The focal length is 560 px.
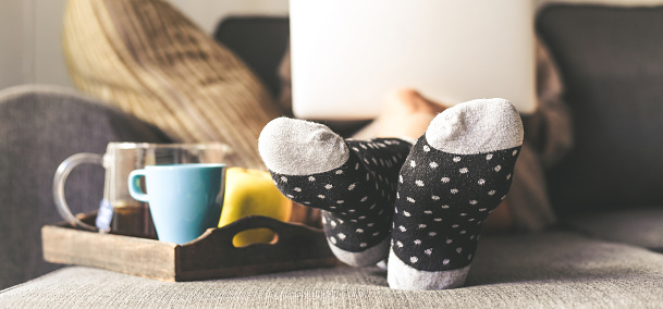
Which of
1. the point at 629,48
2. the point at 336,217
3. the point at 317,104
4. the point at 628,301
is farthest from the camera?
the point at 629,48

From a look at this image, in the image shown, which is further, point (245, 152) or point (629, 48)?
point (629, 48)

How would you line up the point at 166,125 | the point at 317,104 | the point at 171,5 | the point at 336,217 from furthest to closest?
1. the point at 171,5
2. the point at 166,125
3. the point at 317,104
4. the point at 336,217

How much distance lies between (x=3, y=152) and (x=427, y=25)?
64 cm

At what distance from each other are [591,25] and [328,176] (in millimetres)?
1160

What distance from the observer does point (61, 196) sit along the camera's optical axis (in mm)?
722

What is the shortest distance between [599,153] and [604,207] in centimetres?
13

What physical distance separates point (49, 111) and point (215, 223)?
377 millimetres

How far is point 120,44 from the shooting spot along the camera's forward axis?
0.97m

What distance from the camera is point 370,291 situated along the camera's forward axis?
520 millimetres

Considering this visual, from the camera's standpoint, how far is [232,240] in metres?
0.61

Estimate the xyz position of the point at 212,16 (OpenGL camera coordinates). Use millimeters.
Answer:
(-333, 387, -1577)

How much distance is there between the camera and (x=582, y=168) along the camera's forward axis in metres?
1.29

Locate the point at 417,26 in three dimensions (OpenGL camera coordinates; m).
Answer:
(0.12, 0.18, -0.80)

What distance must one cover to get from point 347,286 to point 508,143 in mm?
210

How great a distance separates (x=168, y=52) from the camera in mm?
1022

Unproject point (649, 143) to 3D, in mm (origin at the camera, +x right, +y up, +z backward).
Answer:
(727, 26, -1284)

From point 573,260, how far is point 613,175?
692mm

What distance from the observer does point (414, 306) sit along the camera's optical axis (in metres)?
0.47

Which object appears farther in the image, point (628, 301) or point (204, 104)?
point (204, 104)

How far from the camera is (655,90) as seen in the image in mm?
1297

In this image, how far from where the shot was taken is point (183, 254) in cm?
57

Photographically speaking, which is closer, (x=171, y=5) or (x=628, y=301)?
(x=628, y=301)
